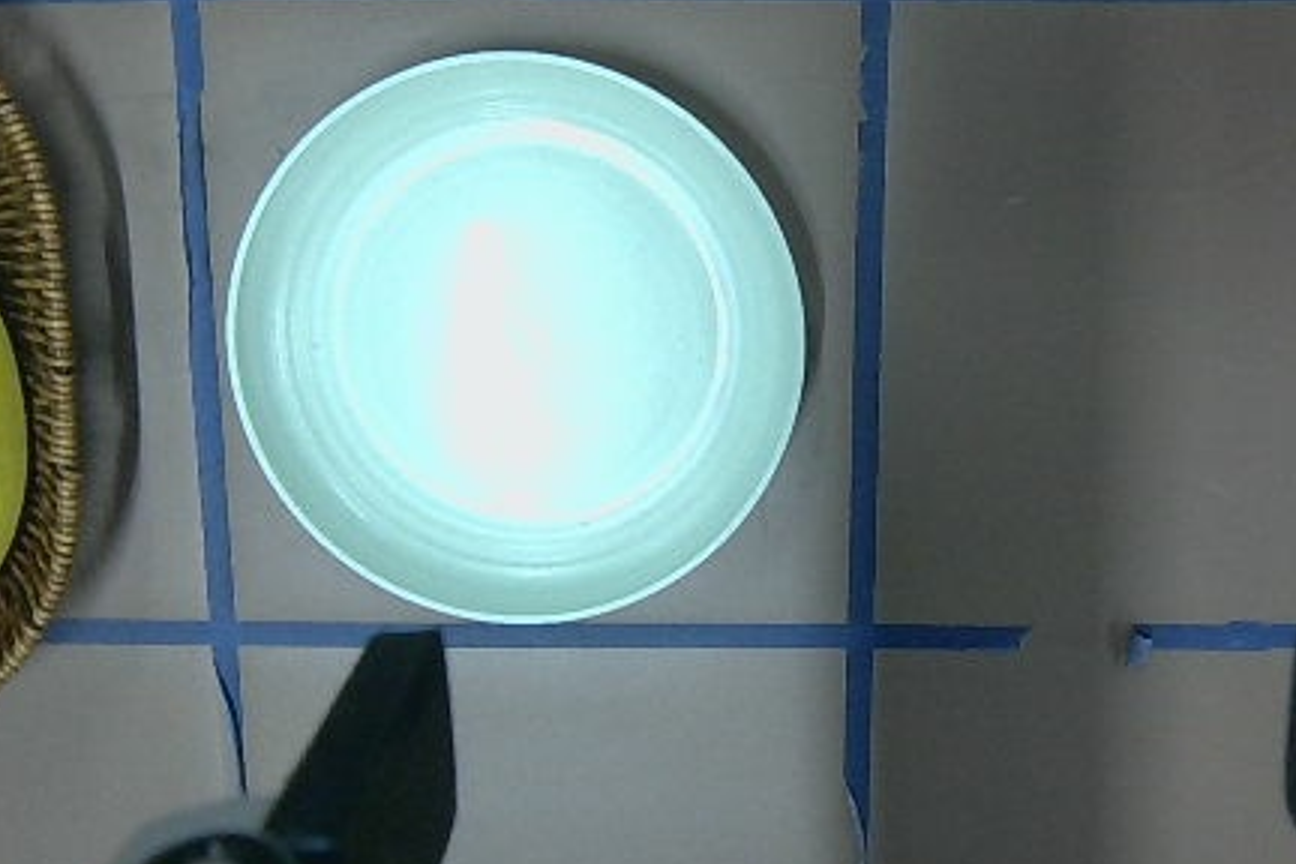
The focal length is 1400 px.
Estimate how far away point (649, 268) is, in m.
0.489
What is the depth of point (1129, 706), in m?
0.530
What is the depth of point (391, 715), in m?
0.124
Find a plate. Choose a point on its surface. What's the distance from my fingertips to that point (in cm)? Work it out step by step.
Where the fingertips would meet: pixel (868, 665), depth ≈ 15.9 cm
Plate: pixel (514, 328), depth ≈ 49.5 cm
Ahead = object depth − fingertip depth = 49.5 − 15.9 = 33.6 cm
Right of the fingertips ≈ -10.1 cm
Down from the fingertips ≈ -3.7 cm
Distance = √(ahead² + right² + down²) = √(33.6² + (-10.1)² + (-3.7)²) = 35.3 cm
